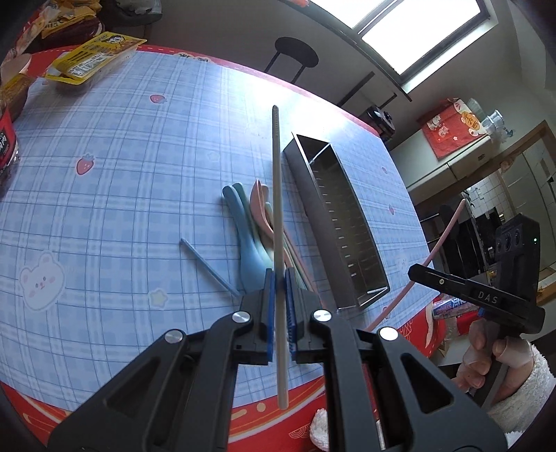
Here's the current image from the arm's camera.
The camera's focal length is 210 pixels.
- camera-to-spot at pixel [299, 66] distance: 102.7 cm.
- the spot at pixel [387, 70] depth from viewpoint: 122.5 cm.
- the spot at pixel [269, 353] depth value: 6.6 cm.
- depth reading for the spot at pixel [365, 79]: 118.9 cm.
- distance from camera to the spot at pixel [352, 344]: 6.2 cm.
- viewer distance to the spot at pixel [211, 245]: 22.2 cm.
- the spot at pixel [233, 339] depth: 6.8 cm.
